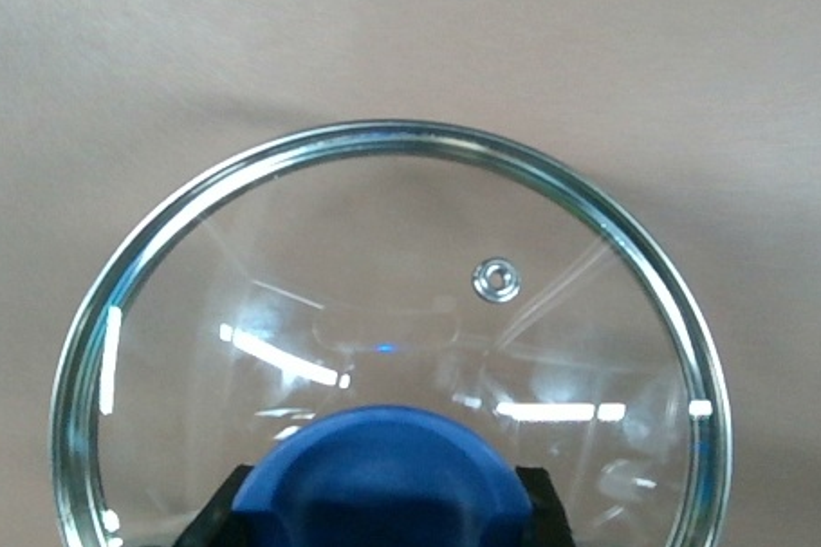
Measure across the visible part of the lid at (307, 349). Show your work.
Actual size: about 16.3 cm
Edge pixels: (67, 343), (716, 361)
Apparent size = sqrt((716 - 67)^2 + (361 - 343)^2) = 649 px
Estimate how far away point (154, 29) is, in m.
0.255
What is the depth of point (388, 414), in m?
0.135
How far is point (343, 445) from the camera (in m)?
0.134
